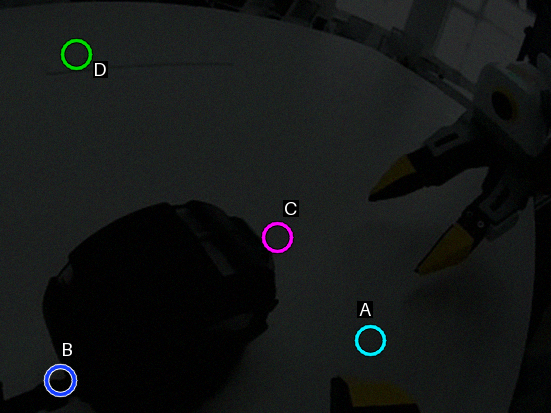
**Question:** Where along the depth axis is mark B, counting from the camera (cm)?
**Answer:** 11.6

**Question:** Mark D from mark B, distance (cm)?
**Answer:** 44.8

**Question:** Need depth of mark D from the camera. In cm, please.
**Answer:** 39.0

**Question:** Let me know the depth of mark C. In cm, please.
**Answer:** 24.5

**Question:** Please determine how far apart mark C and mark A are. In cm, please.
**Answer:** 9.8

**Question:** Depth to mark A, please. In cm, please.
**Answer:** 20.6

